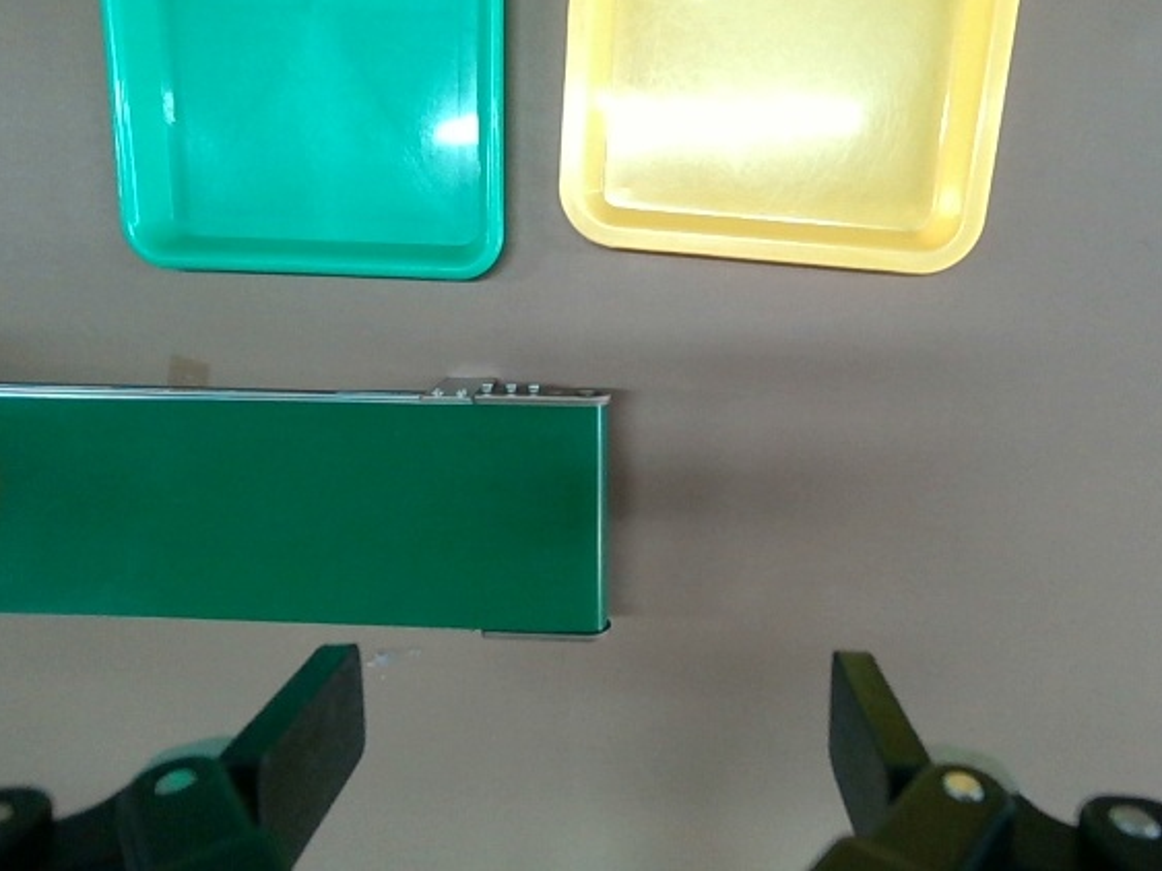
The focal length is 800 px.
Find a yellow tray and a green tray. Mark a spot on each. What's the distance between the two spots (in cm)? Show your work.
Yellow tray: pixel (787, 67), depth ≈ 50.3 cm
Green tray: pixel (302, 29), depth ≈ 51.3 cm
Gap in the image plane ≈ 31.3 cm
Depth gap = 51.3 - 50.3 = 1.0 cm
Straight-line distance = √(gap in the image plane² + depth gap²) = √(31.3² + 1.0²) = 31.3 cm
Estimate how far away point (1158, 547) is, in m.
0.556
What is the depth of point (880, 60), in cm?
49.9
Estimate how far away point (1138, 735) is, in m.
0.586
